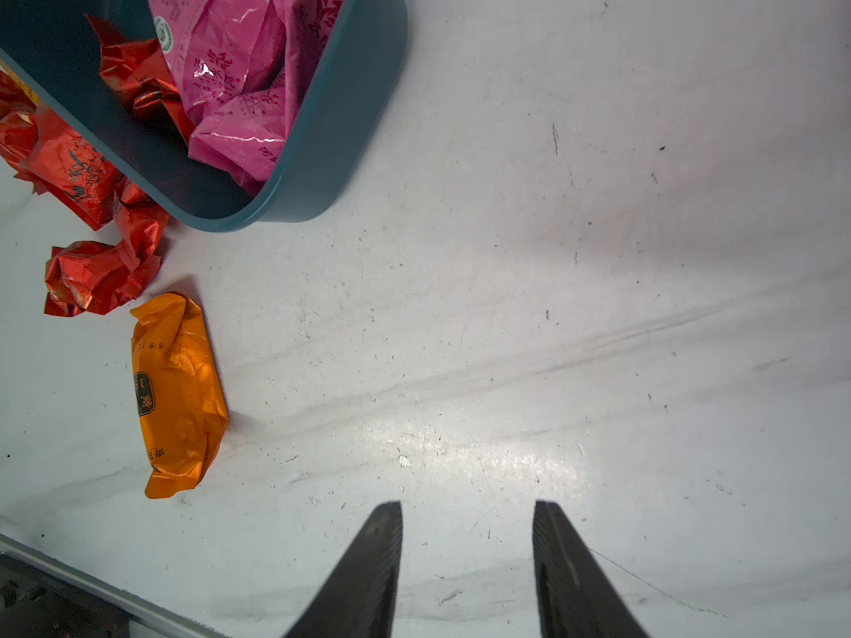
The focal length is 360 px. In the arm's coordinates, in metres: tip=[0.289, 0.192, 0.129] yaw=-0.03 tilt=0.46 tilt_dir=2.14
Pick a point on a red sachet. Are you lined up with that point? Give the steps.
Red sachet: pixel (135, 69)
Where the gripper would land: (527, 397)
Error right in the image ≈ -0.215 m
Error up in the image ≈ 0.170 m
Image right, in the arm's axes = (cos(yaw), sin(yaw)) = (cos(-0.03), sin(-0.03)) = (1.000, -0.030)
Image up, in the arm's axes = (-sin(yaw), cos(yaw)) = (0.030, 1.000)
Move = error right × image right + error up × image up = -0.215 × (1.000, -0.030) + 0.170 × (0.030, 1.000) = (-0.210, 0.176) m
Target = tip + move = (0.289, 0.192) + (-0.210, 0.176) = (0.079, 0.368) m
Length of the move = √((-0.210)² + 0.176²) = 0.274 m
Lined up (within 0.02 m)? 0.274 ≥ 0.02, so no
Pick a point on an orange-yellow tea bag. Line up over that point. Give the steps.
Orange-yellow tea bag: pixel (181, 402)
Where the gripper would land: (527, 397)
Error right in the image ≈ -0.241 m
Error up in the image ≈ -0.019 m
Image right, in the arm's axes = (cos(yaw), sin(yaw)) = (cos(-0.03), sin(-0.03)) = (1.000, -0.030)
Image up, in the arm's axes = (-sin(yaw), cos(yaw)) = (0.030, 1.000)
Move = error right × image right + error up × image up = -0.241 × (1.000, -0.030) + (-0.019) × (0.030, 1.000) = (-0.242, -0.012) m
Target = tip + move = (0.289, 0.192) + (-0.242, -0.012) = (0.047, 0.180) m
Length of the move = √((-0.242)² + (-0.012)²) = 0.242 m
Lined up already (within 0.02 m)? 0.242 ≥ 0.02, so no
